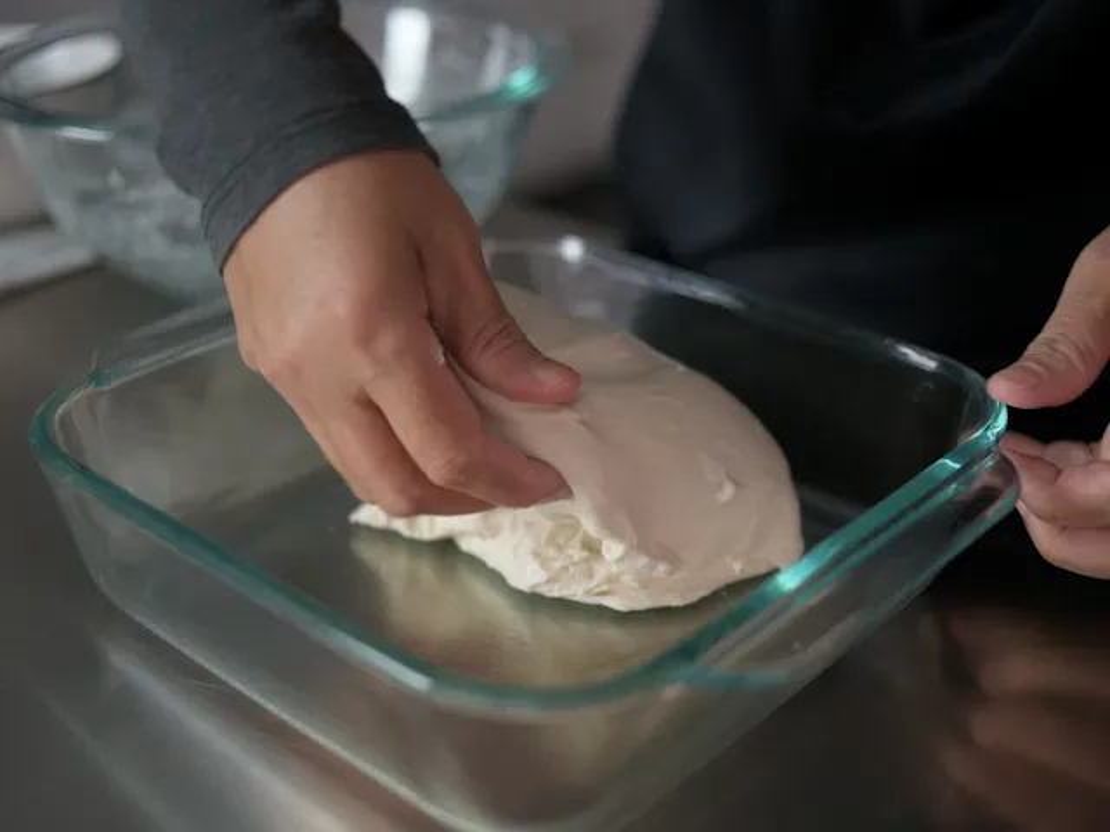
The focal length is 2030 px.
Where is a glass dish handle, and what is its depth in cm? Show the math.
Position in the image: (857, 583)
Edges: (698, 687), (1013, 468)
Size in the image = √((1013 - 698)² + (687 - 468)²) = 384 px
Real size ≈ 13.4 cm
Distance from the camera = focal length · real size / size in the image = 2030 · 13.4 / 384 = 70.8 cm
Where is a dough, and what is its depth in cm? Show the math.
Position in the image: (626, 481)
Edges: (359, 508), (796, 512)
Size in the image = √((796 - 359)² + (512 - 508)²) = 437 px
Real size ≈ 16.6 cm
Distance from the camera = focal length · real size / size in the image = 2030 · 16.6 / 437 = 77.1 cm
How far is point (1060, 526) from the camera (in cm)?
76.4
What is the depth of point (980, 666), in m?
0.774
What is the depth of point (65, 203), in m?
0.960
